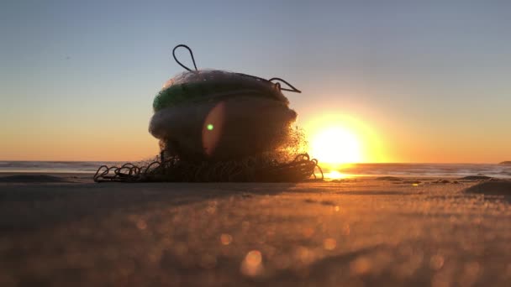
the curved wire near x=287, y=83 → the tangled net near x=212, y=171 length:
0.268 m
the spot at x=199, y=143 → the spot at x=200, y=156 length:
0.024 m
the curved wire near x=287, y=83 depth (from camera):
1.199 m
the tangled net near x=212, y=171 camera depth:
1.026 m
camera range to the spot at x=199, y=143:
1.066 m
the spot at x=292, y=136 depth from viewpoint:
1.173 m
